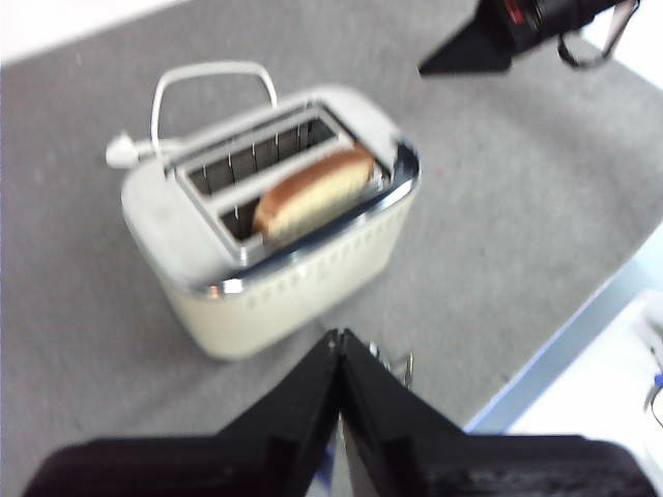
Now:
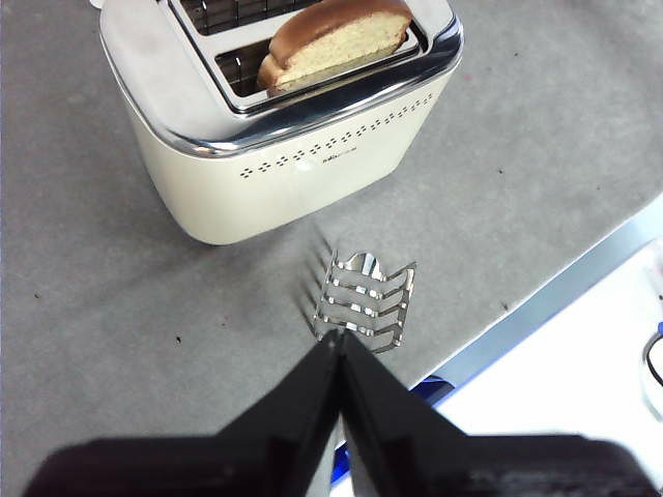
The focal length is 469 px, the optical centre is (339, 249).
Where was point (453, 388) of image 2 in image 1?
hidden
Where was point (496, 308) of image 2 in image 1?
[497, 381]
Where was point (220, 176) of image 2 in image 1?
[230, 308]
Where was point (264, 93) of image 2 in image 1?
[260, 238]
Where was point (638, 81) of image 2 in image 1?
[597, 151]
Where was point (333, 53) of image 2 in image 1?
[312, 200]
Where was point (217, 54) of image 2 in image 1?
[218, 210]
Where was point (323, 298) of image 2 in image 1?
hidden
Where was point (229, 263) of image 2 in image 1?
[246, 372]
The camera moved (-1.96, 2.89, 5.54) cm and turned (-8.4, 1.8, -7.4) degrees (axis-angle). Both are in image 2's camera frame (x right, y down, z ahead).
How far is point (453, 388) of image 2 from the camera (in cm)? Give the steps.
Same point in image 1: hidden, so can't triangulate
Depth by eye ≈ 45.1 cm
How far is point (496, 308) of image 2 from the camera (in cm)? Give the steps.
Same point in image 1: (497, 381)
Lens distortion: small
Without the rotation = (497, 381) rotated by (8.4, -1.8, 7.4) degrees = (463, 326)
Disparity in x = 463 − 496 = -33 px
Pixels from centre = 463 − 339 = 124 px
Depth = (focal length × move right − pixels from centre × move ahead) / disparity = (469 × (-1.96) − 124 × 5.54) / (-33) = (-919.24 − 686.96) / (-33) = -1606.2 / (-33) = 48.7 cm
